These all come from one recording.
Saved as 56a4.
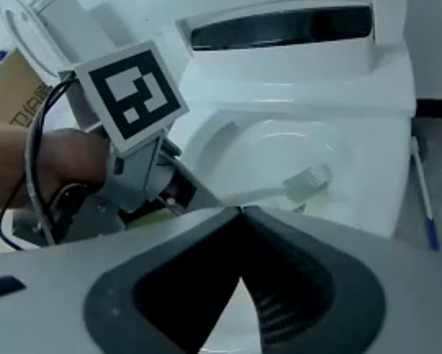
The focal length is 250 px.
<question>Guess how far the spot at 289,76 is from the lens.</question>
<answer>13.3 inches</answer>
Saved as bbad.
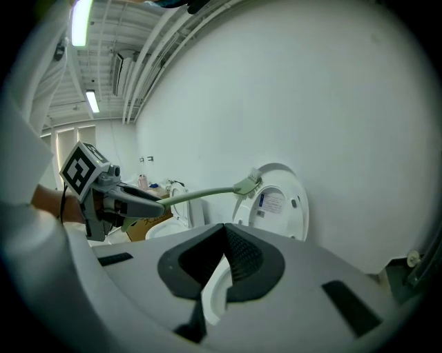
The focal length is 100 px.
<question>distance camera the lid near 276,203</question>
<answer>21.6 inches</answer>
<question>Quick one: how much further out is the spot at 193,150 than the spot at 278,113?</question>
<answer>22.5 inches</answer>
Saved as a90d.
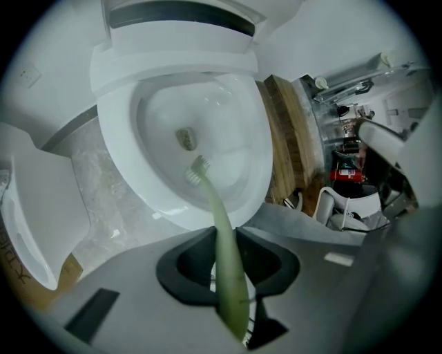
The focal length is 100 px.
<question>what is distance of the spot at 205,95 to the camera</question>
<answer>11.7 inches</answer>
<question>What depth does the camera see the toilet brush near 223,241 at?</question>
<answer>4.0 inches</answer>
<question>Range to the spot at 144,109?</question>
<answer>8.2 inches</answer>
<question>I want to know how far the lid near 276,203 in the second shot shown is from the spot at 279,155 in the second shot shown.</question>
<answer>11.3 inches</answer>
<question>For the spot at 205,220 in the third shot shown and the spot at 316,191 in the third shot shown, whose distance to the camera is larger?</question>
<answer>the spot at 316,191 in the third shot shown</answer>
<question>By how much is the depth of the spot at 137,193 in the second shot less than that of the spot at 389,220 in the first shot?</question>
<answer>2.7 inches</answer>
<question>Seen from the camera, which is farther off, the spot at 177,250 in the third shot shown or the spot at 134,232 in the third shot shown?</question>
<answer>the spot at 134,232 in the third shot shown</answer>
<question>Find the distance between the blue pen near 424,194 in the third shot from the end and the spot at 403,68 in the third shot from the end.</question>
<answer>17.3 inches</answer>
